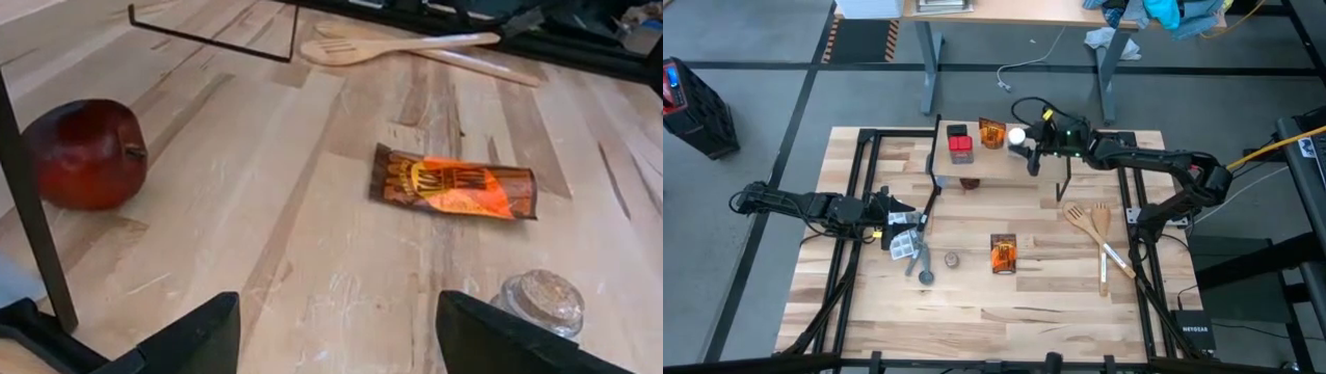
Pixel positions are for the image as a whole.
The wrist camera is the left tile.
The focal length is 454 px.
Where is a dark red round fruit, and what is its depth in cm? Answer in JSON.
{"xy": [85, 154], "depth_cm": 25.9}
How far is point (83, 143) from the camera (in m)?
0.259
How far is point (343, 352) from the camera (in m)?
0.243
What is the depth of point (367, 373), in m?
0.235
